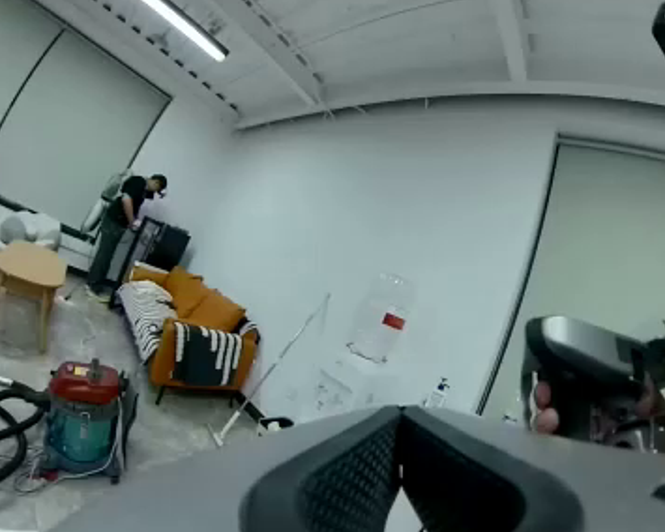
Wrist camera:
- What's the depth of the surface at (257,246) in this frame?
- Close to 2.66 m.
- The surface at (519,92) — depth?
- Close to 1.39 m.
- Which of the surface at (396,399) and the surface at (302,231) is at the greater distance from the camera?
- The surface at (302,231), I'd say.
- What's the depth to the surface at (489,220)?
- The camera is 1.38 m from the surface at (489,220).
